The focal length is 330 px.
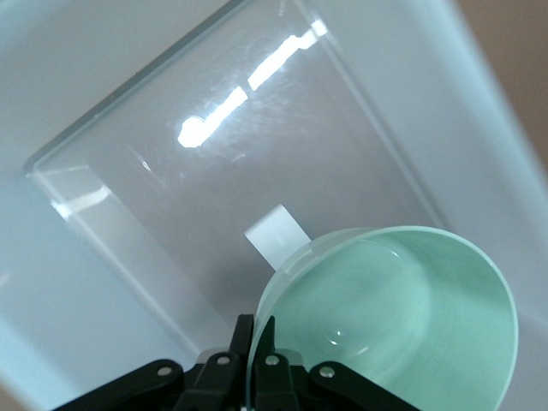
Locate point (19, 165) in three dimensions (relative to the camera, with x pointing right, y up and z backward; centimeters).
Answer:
(-16.3, 2.8, -20.9)

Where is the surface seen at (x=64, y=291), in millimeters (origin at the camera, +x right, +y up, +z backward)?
(-124, -48, -192)

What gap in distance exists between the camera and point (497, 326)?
0.14 m

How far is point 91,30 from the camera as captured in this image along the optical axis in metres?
0.18

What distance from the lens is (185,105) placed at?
0.22m

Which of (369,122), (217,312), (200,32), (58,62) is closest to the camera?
(58,62)

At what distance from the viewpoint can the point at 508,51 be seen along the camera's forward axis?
8.98 inches

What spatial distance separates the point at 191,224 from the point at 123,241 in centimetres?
5.0

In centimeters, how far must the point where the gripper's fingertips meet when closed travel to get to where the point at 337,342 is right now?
4.9

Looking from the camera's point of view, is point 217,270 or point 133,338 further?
point 217,270

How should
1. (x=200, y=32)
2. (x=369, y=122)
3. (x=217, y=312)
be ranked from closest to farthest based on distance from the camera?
(x=200, y=32)
(x=369, y=122)
(x=217, y=312)

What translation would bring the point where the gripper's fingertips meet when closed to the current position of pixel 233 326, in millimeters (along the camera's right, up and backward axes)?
(-23, -28, -90)

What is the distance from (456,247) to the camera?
142 mm

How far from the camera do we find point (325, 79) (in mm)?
223

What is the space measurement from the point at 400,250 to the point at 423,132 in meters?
0.10

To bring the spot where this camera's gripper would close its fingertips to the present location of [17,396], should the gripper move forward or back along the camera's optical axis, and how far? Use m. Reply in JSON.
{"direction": "back", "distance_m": 0.022}

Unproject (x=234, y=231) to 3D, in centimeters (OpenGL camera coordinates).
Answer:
(-3.1, -1.6, -24.0)

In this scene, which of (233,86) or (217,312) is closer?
(233,86)

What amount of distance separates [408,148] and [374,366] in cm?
14.5

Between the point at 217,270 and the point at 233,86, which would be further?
the point at 217,270

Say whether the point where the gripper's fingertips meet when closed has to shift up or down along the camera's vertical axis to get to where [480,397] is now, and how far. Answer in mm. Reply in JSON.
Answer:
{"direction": "down", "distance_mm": 21}

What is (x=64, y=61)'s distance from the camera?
7.44 inches

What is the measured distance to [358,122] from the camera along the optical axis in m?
0.23

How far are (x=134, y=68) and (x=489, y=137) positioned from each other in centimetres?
23.3

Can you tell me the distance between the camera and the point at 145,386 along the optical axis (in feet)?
0.33

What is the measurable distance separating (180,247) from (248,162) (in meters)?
0.08

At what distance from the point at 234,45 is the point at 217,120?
1.92 inches
